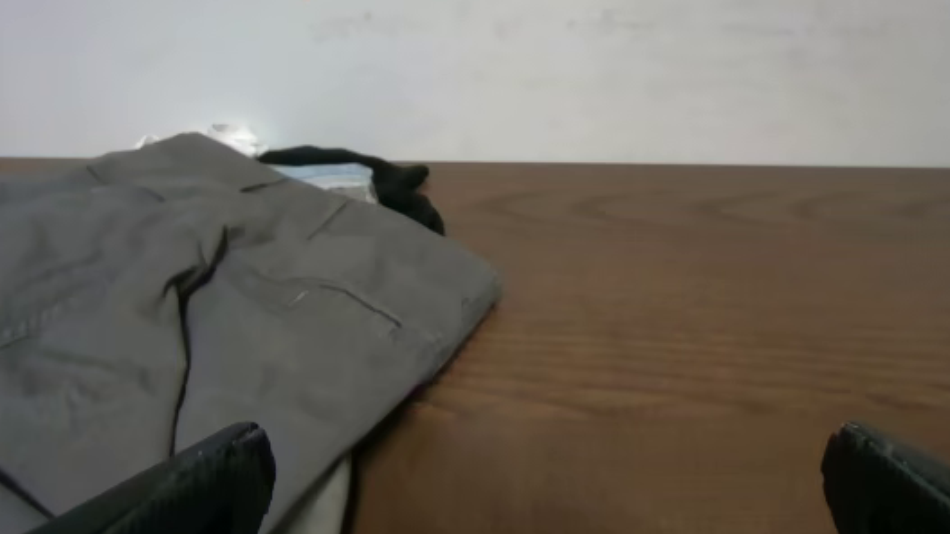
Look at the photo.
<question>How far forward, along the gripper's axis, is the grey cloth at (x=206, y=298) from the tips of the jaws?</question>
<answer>22.2 centimetres</answer>
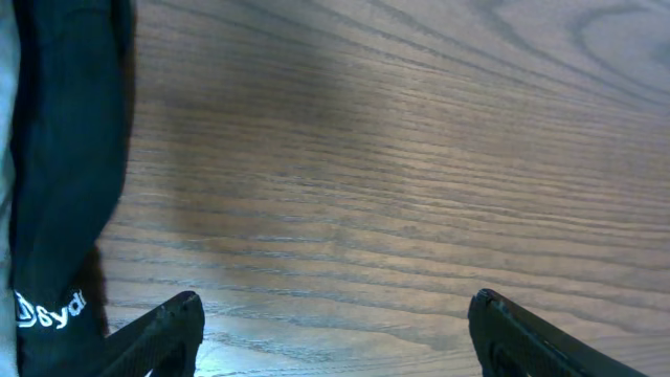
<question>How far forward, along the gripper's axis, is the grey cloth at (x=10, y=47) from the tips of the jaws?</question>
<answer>8.0 centimetres</answer>
